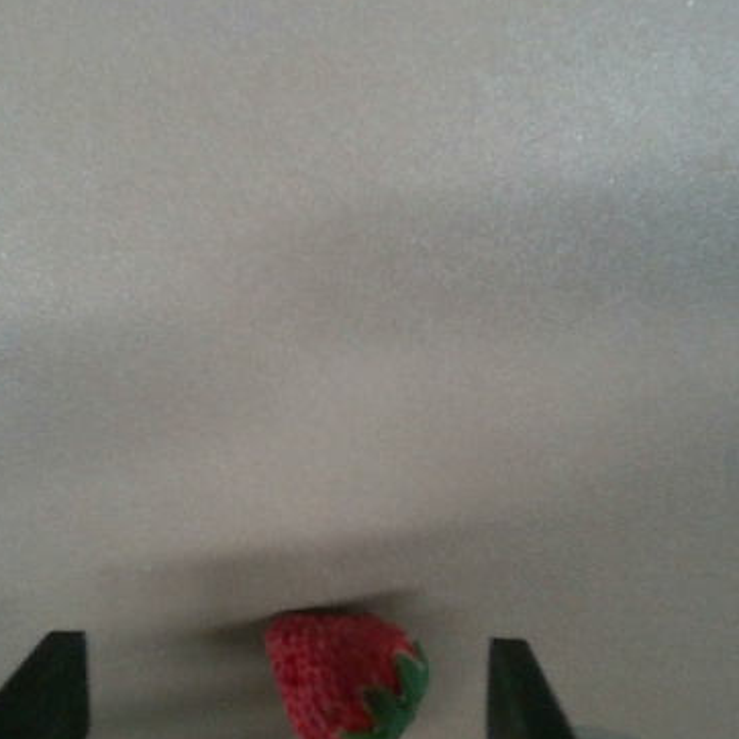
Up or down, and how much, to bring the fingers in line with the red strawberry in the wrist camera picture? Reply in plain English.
In end-effector coordinates, the vertical delta from the gripper's pointing axis to the red strawberry is 0.6 cm up.

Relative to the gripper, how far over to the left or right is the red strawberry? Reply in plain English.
Laterally, the red strawberry lies away from the gripper tips by 1.3 cm right.

